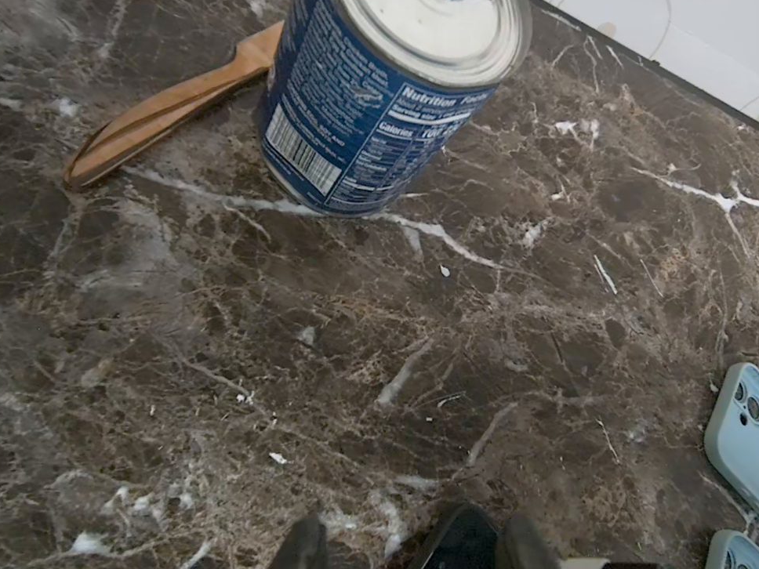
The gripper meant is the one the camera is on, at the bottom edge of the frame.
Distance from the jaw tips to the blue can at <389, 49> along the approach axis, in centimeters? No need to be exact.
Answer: 12
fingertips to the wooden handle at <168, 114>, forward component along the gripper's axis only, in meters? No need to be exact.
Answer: 0.18
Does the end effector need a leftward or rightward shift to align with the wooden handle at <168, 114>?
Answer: left
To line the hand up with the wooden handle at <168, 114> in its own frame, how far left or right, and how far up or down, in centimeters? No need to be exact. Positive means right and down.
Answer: -11, -3
